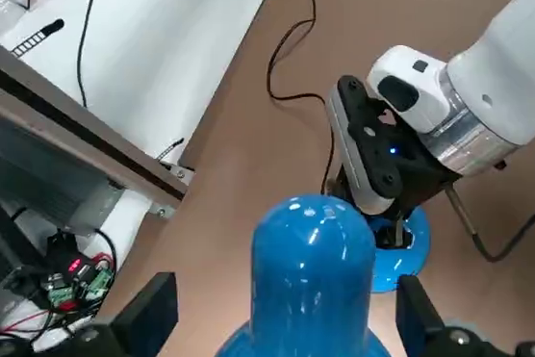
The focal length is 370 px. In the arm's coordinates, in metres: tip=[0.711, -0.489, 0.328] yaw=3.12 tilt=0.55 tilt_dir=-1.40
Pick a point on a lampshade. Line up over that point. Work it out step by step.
Lampshade: pixel (312, 273)
Where the gripper would land: (288, 279)
Gap right in the image ≈ 0.012 m
Gap up in the image ≈ 0.000 m
Image right, in the arm's axes = (cos(yaw), sin(yaw)) = (cos(3.12), sin(3.12)) = (-1.000, 0.022)
Image up, in the arm's axes = (-sin(yaw), cos(yaw)) = (-0.022, -1.000)
Move = gap right × image right + gap up × image up = 0.012 × (-1.000, 0.022) + 0.000 × (-0.022, -1.000) = (-0.012, 0.000) m
Goal = tip + move = (0.711, -0.489) + (-0.012, 0.000) = (0.699, -0.489) m
Distance to move = √((-0.012)² + 0.000²) = 0.012 m
Lined up before the move (within 0.02 m)? 0.012 < 0.02, so yes
